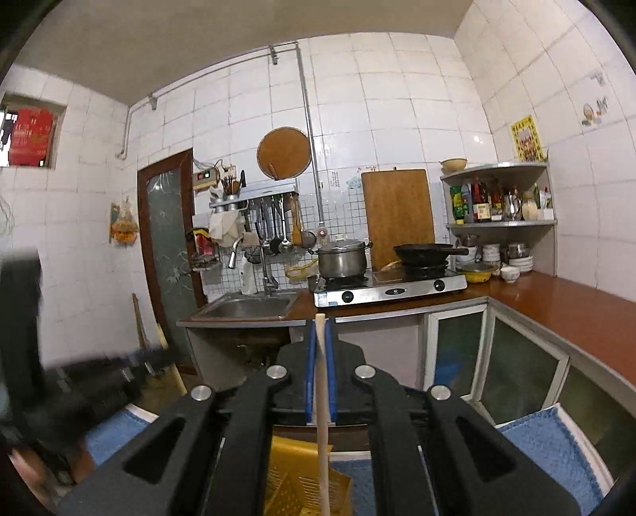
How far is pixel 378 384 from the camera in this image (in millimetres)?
68

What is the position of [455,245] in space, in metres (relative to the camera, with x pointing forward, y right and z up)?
(1.415, 0.890, 0.101)

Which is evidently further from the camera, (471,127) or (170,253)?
(170,253)

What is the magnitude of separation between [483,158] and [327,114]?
1.146 metres

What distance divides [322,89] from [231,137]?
733mm

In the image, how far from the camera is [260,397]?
63 mm

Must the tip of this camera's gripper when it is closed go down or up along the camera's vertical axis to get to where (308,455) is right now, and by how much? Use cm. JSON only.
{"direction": "down", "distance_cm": 15.6}

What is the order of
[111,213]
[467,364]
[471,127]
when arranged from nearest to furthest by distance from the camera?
[467,364]
[471,127]
[111,213]

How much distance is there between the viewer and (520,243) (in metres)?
1.136

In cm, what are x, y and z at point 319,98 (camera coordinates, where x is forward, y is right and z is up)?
(141.3, 0.6, 111.4)

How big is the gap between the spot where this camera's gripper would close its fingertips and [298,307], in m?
1.080

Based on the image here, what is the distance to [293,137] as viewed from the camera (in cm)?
144.2

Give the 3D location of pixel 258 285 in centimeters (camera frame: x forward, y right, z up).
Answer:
(157.5, -39.1, -15.9)

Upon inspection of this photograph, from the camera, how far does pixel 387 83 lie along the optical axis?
1.351 metres

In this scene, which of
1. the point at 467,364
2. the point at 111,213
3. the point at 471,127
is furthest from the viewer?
the point at 111,213

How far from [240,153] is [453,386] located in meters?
1.917

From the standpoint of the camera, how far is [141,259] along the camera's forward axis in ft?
5.673

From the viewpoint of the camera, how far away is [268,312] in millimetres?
1146

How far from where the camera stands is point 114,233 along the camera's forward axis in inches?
60.97

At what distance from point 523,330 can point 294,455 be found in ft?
2.890

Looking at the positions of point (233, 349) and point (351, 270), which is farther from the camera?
point (233, 349)

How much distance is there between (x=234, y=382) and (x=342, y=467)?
1346 mm

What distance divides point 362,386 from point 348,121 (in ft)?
5.473

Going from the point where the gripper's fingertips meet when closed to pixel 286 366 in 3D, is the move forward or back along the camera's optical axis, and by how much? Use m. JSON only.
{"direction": "back", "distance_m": 0.047}

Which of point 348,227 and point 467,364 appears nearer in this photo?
point 467,364

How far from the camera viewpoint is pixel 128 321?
1.666m

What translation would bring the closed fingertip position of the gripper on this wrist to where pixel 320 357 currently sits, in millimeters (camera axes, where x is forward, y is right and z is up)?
(-21, 0, -9)
